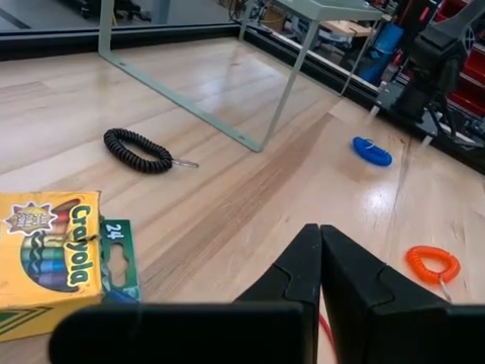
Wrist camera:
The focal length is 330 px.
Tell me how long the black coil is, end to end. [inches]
2.3 inches.
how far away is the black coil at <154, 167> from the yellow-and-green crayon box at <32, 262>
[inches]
4.7 inches.
